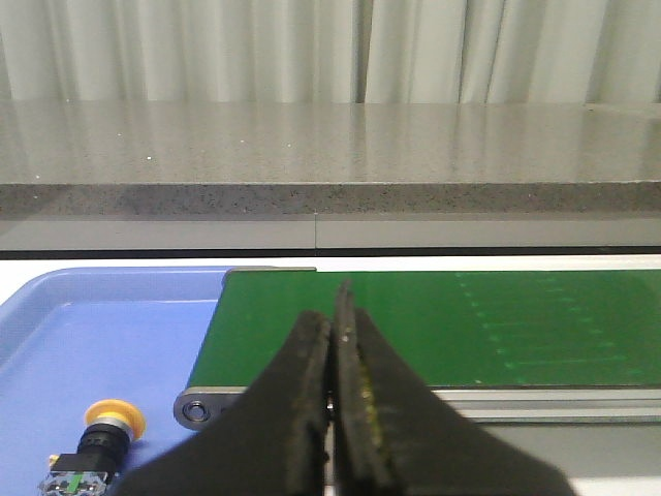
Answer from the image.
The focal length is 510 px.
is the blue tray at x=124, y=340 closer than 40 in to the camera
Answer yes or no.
Yes
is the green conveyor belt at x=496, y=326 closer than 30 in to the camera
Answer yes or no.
Yes
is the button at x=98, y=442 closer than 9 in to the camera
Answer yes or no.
No
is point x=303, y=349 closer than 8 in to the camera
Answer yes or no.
Yes
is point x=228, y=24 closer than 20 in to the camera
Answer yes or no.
No
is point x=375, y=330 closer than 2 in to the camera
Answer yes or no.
No
